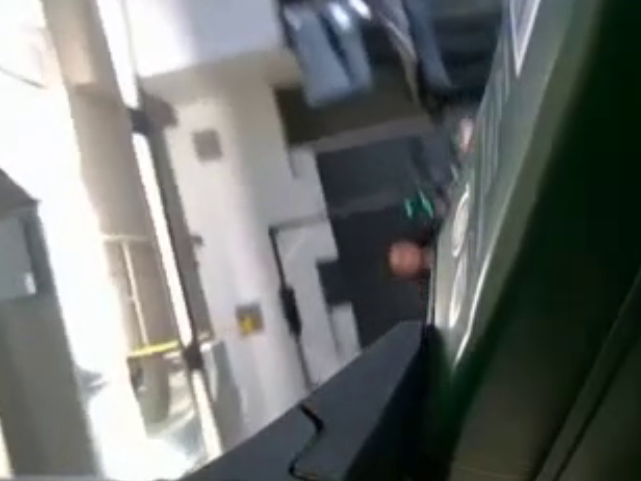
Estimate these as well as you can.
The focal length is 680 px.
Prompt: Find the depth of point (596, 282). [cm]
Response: Point (596, 282) appears at a camera distance of 6 cm.

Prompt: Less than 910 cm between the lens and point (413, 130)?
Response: Yep

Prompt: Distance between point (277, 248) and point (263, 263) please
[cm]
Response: Going straight from point (277, 248) to point (263, 263) covers 14 cm.

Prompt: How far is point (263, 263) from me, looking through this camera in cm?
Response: The range from the camera to point (263, 263) is 400 cm.

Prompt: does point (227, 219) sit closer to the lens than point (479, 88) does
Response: Nope

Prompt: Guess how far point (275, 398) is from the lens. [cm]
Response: The distance from the camera to point (275, 398) is 402 cm.

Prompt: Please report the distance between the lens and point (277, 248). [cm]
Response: Measured from the camera, point (277, 248) is 393 cm away.

